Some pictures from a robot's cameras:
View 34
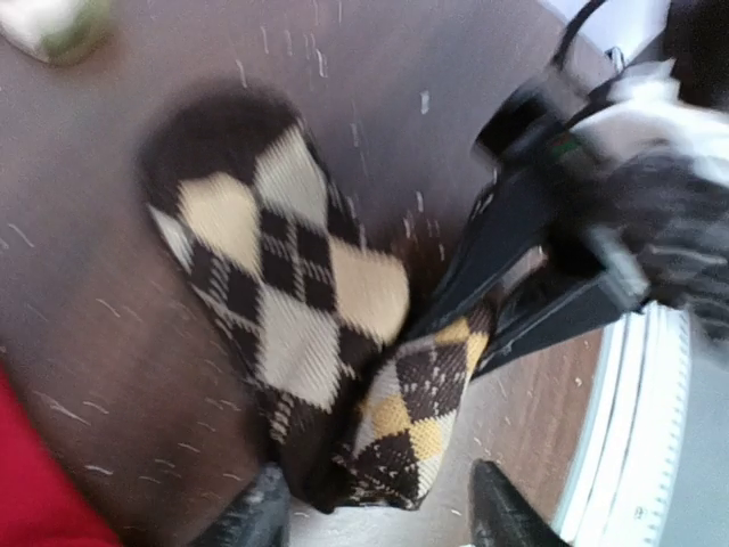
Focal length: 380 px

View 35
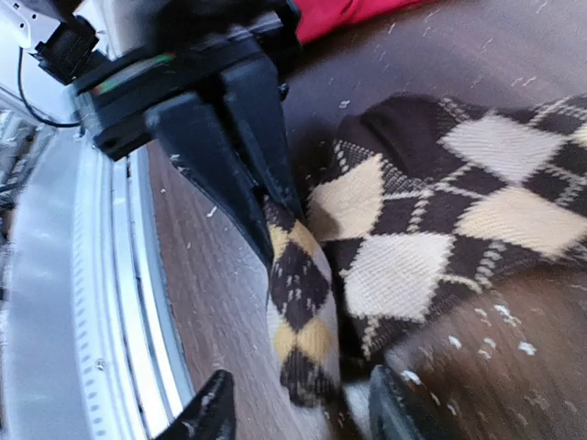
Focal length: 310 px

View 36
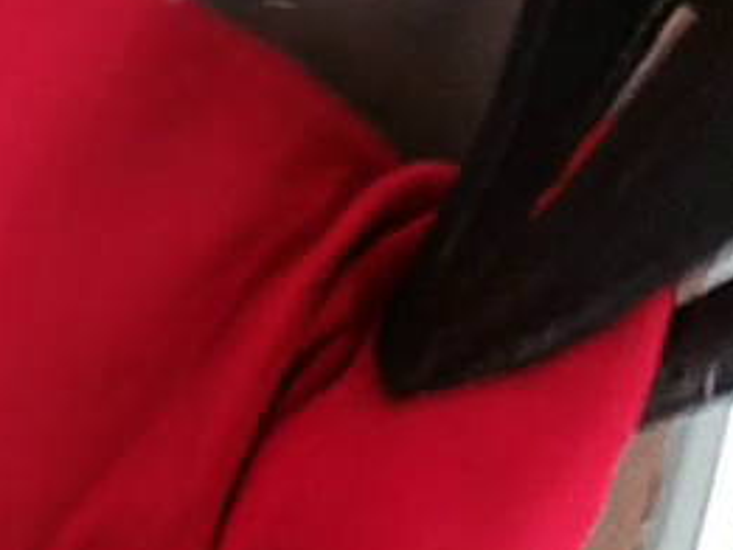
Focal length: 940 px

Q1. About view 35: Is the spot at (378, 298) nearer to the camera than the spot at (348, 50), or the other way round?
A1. the spot at (378, 298)

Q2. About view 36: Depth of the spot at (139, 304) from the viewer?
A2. 11.0 cm

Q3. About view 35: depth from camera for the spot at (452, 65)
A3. 14.5 cm

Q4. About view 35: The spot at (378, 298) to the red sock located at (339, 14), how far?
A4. 18.3 cm

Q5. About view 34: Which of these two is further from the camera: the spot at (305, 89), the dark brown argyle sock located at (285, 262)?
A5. the spot at (305, 89)

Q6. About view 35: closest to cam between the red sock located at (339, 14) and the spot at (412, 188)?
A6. the spot at (412, 188)

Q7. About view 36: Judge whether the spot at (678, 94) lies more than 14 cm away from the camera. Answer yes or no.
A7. no

